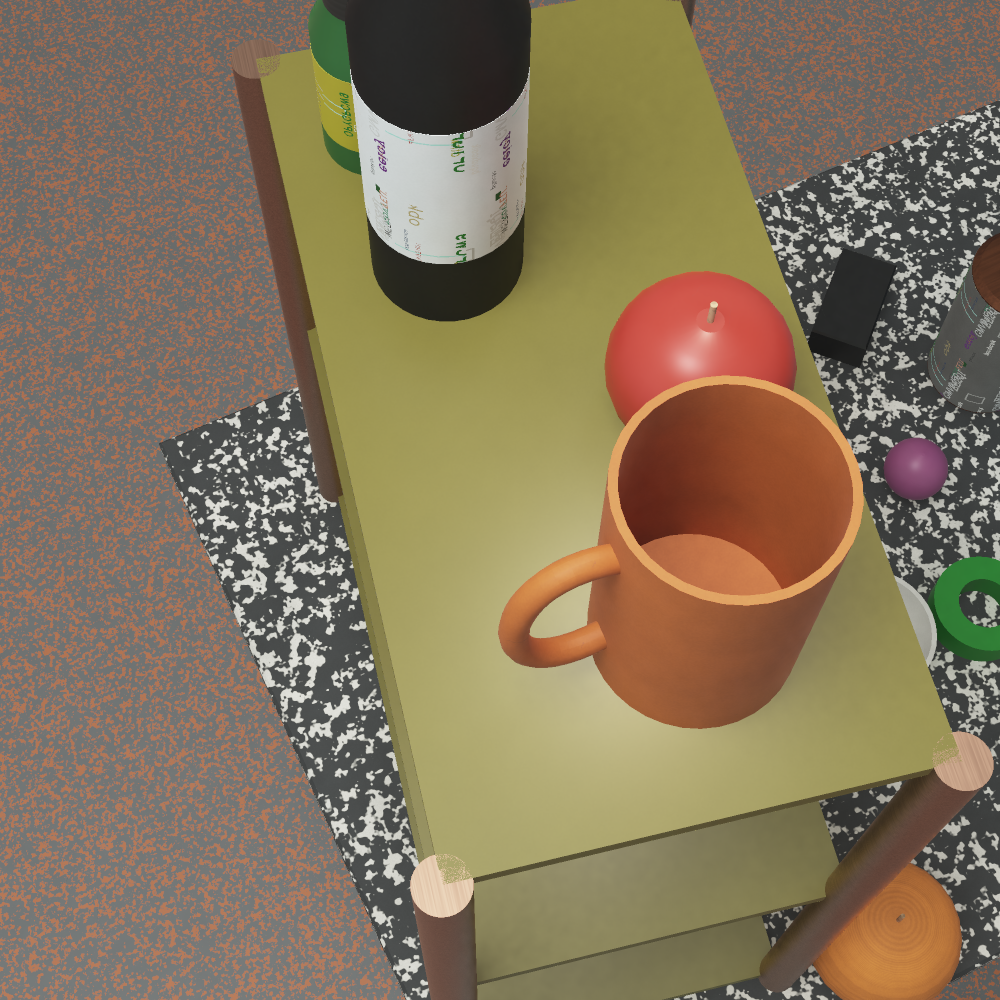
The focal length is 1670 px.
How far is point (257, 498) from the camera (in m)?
1.072
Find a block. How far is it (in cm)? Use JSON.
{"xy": [851, 307], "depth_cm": 110.6}
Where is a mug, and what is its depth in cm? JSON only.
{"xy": [713, 525], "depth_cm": 59.7}
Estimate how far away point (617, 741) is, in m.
0.576
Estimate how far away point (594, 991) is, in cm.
93.3
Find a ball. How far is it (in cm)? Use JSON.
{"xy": [915, 468], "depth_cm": 104.2}
